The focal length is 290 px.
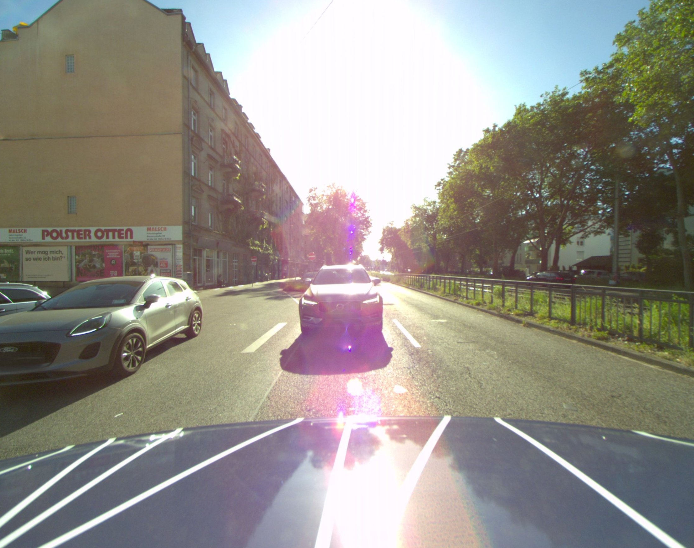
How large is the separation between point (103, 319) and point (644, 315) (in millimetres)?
8612

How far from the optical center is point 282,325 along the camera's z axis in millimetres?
8676

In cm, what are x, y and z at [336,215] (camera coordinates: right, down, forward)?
(-190, -1156, 5615)

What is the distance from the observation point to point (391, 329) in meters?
7.59

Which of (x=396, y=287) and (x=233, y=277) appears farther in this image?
(x=233, y=277)

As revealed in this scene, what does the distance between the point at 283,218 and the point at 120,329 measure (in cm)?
4695

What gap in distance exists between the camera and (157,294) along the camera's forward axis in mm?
6047

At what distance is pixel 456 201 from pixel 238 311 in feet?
95.6

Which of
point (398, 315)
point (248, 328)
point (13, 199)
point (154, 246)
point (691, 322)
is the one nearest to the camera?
point (691, 322)

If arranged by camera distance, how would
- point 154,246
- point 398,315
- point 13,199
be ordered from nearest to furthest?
1. point 398,315
2. point 154,246
3. point 13,199

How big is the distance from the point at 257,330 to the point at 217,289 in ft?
58.3

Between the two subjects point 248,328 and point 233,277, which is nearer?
point 248,328

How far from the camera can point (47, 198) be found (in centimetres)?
2103

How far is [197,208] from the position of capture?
22108 millimetres

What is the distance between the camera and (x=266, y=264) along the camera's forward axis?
4062 cm

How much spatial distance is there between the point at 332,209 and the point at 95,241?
4044 cm

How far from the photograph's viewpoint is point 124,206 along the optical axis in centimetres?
2035

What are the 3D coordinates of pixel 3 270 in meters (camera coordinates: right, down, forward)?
(-25.26, -0.25, 21.48)

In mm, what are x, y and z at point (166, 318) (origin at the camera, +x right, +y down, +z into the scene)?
(-3573, 882, 5723)

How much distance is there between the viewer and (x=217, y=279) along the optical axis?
2516 cm

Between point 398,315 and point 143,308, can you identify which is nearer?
point 143,308

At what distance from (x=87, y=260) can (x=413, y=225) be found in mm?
63708

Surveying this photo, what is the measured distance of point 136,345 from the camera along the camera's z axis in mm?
4690
